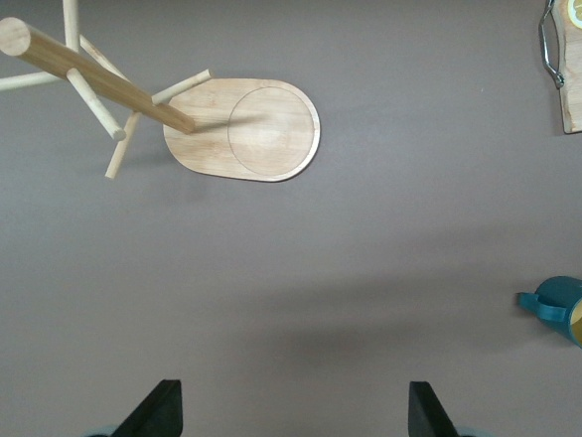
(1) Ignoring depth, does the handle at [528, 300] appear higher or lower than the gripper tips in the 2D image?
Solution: higher
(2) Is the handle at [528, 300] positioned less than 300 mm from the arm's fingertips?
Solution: no
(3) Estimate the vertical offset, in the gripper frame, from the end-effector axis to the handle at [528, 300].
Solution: down: 43 mm
